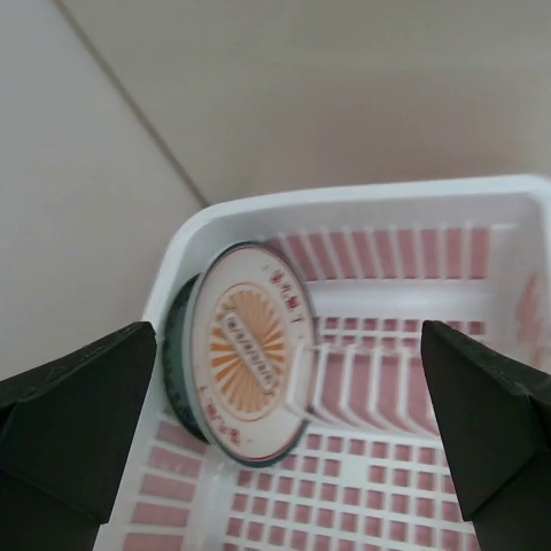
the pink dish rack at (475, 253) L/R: Right.
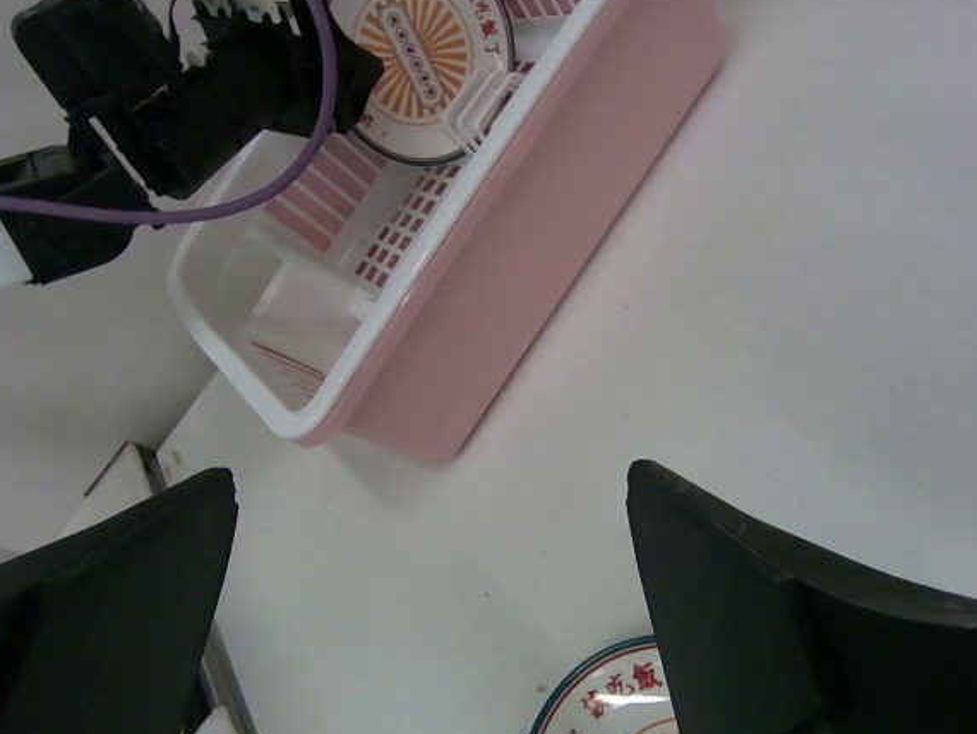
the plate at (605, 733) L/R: Right.
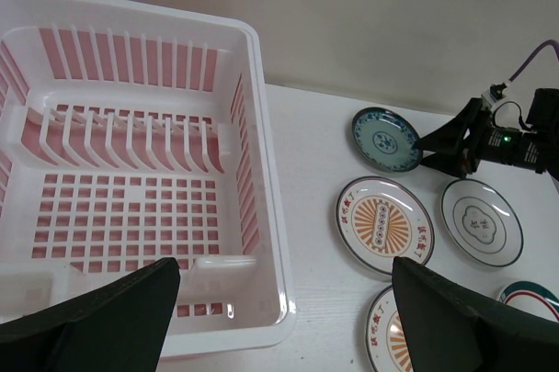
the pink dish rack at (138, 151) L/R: Left.
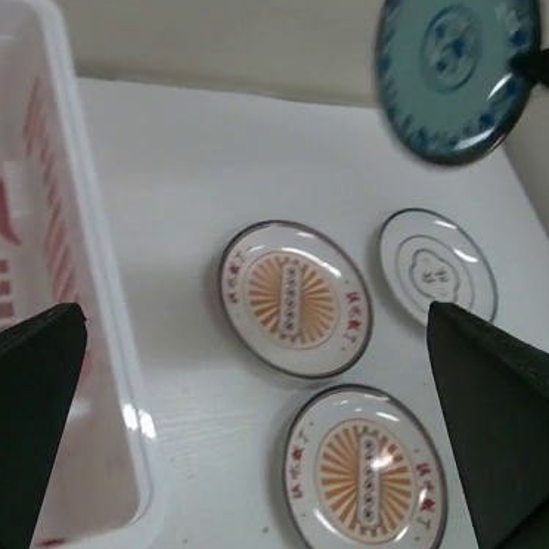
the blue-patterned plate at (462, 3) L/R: Right.
